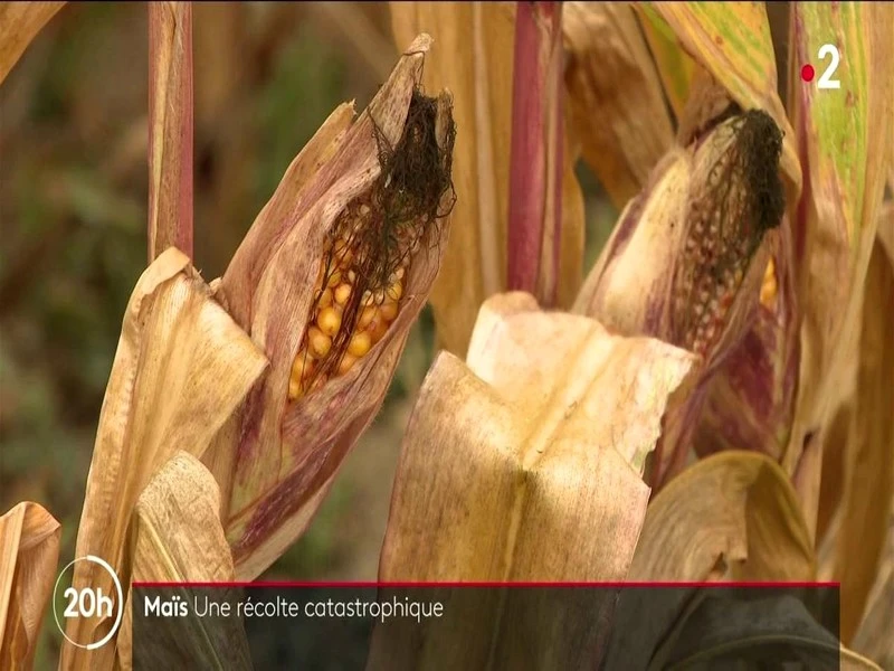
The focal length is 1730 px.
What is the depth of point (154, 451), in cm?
55.7
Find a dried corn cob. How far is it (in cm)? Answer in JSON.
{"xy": [373, 253], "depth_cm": 56.4}
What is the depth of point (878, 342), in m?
0.709
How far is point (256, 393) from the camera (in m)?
0.564
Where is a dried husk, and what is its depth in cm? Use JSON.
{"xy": [279, 312], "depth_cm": 56.0}
